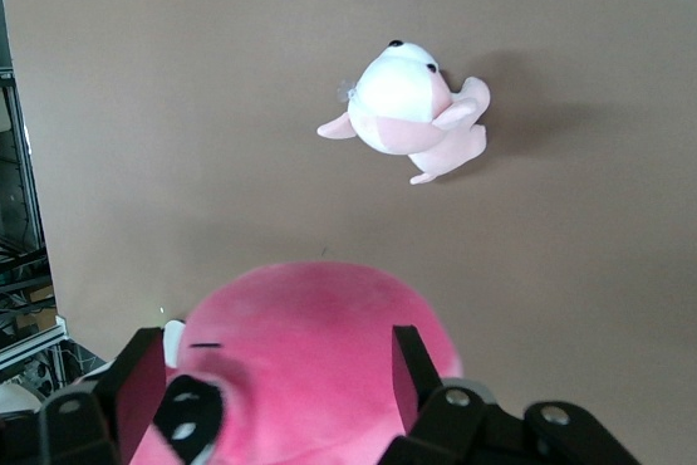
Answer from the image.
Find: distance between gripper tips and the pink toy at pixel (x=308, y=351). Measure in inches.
0.6 inches.
